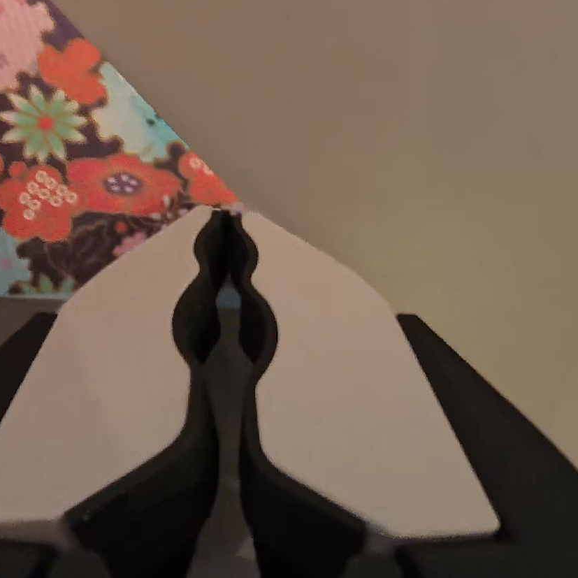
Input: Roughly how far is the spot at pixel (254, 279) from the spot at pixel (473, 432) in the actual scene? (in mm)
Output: About 44 millimeters
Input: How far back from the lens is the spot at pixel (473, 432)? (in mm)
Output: About 79 millimeters
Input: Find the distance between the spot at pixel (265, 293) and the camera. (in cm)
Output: About 9.9 centimeters
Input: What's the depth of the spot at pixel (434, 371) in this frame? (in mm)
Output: About 87 millimeters
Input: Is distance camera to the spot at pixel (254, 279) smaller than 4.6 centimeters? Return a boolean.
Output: False
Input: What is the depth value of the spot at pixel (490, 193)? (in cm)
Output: About 15.6 centimeters
